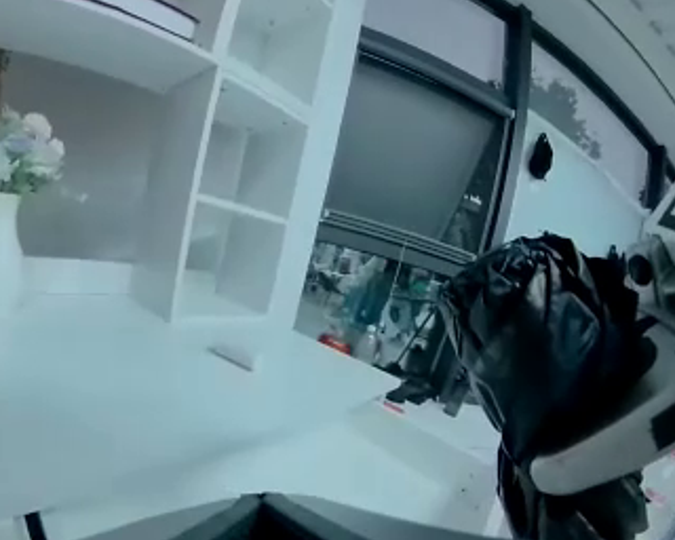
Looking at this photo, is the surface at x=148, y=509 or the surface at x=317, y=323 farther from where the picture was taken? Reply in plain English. the surface at x=317, y=323
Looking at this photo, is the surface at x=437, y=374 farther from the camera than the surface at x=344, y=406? Yes
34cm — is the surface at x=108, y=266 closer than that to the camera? No
